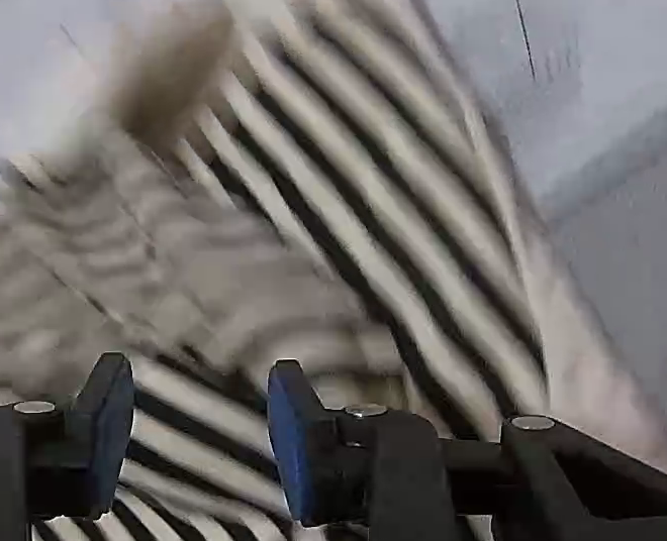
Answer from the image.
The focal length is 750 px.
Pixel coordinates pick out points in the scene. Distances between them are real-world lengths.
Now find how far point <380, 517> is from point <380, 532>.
0.003 m
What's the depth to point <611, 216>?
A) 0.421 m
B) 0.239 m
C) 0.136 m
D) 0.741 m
B
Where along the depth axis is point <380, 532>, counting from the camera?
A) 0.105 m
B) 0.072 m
B
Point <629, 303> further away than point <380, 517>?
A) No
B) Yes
B
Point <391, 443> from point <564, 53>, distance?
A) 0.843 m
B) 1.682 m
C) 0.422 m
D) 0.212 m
D
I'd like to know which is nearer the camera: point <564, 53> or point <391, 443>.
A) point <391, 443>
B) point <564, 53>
A
